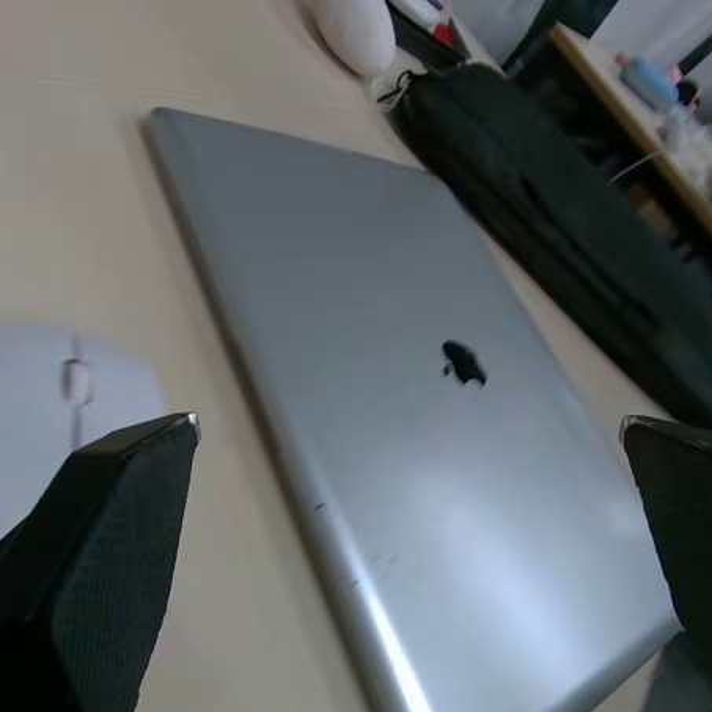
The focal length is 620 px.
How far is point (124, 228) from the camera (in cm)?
23.9
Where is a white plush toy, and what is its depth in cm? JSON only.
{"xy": [357, 27], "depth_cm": 48.0}
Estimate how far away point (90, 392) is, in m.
0.176
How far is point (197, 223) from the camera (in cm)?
26.2
